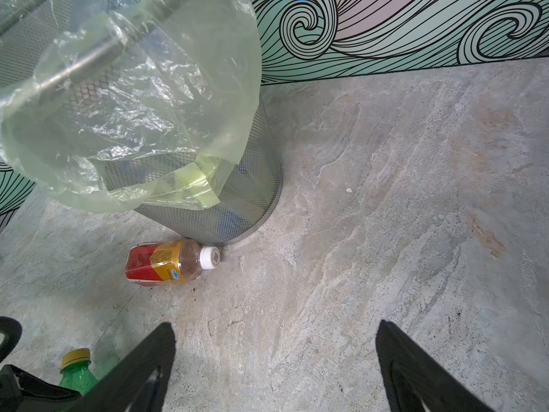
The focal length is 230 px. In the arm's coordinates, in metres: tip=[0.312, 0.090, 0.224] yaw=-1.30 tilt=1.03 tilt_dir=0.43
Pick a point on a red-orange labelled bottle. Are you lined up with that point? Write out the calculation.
Red-orange labelled bottle: at (167, 261)
Going straight down, the gripper lands at: (316, 349)
Error right in the image ≈ -0.193 m
Error up in the image ≈ 0.096 m
Image right, in the arm's axes = (cos(yaw), sin(yaw)) = (cos(-1.30), sin(-1.30)) = (0.267, -0.964)
Image up, in the arm's axes = (-sin(yaw), cos(yaw)) = (0.964, 0.267)
Move = error right × image right + error up × image up = -0.193 × (0.267, -0.964) + 0.096 × (0.964, 0.267) = (0.041, 0.212) m
Goal = tip + move = (0.312, 0.090) + (0.041, 0.212) = (0.353, 0.302) m
Length of the move = √(0.041² + 0.212²) = 0.216 m
Lined up (within 0.02 m)? 0.216 ≥ 0.02, so no
